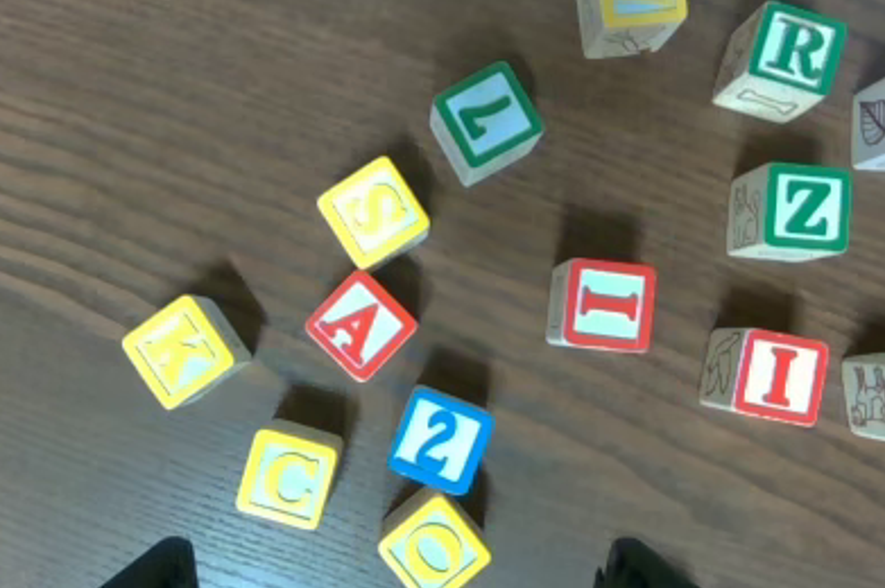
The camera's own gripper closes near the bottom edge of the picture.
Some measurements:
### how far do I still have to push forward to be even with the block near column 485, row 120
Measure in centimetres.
19.1 cm

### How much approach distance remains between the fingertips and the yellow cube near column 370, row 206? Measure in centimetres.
17.8 cm

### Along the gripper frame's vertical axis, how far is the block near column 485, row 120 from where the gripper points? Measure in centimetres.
up 2.2 cm

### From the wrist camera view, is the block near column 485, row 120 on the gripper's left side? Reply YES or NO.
NO

